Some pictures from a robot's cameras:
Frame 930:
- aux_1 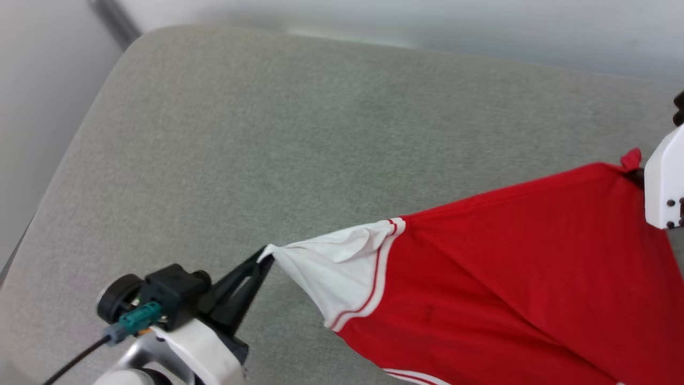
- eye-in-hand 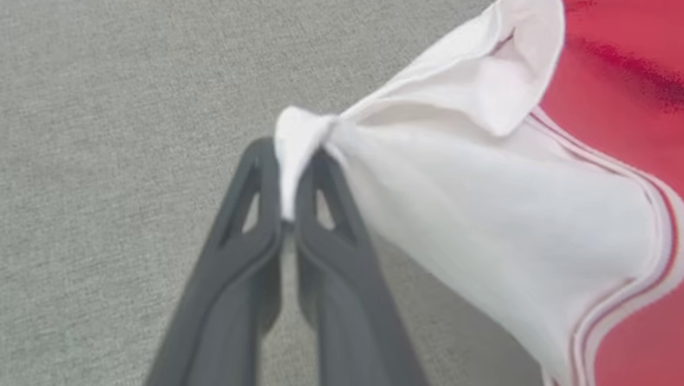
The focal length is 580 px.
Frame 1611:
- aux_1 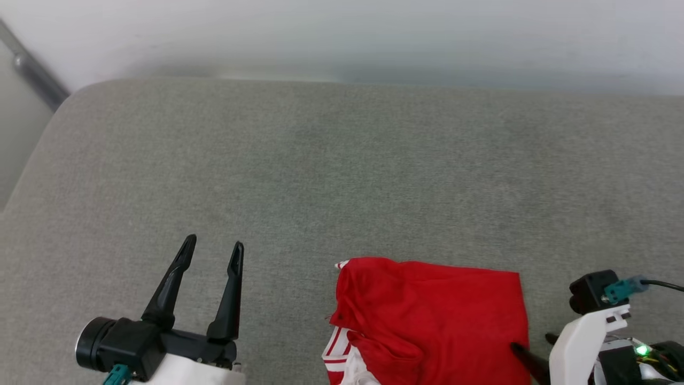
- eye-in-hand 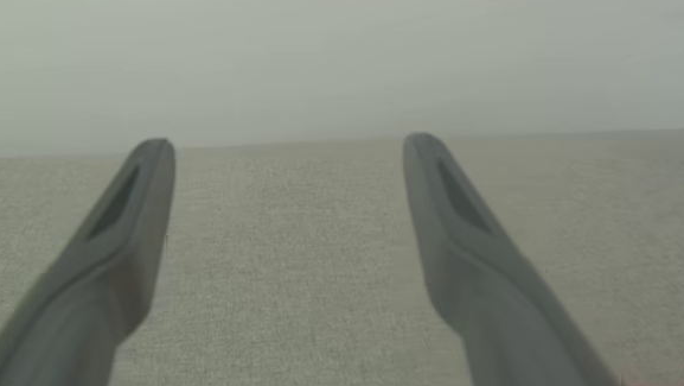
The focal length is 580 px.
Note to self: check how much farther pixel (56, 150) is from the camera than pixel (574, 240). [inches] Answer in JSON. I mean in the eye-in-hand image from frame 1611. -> {"answer_in": 11.6}
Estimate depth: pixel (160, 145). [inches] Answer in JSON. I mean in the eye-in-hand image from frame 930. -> {"answer_in": 11.0}
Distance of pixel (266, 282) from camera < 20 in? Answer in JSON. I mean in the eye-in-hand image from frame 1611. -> {"answer": true}
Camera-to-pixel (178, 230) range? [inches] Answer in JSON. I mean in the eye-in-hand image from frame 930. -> {"answer_in": 10.1}
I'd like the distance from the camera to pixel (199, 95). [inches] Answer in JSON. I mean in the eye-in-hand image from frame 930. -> {"answer_in": 11.7}
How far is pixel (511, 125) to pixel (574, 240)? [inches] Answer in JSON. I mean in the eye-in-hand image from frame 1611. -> {"answer_in": 15.9}
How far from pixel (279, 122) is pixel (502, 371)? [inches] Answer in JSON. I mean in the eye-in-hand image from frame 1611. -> {"answer_in": 25.6}
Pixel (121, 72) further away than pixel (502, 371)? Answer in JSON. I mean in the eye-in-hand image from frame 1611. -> {"answer": true}
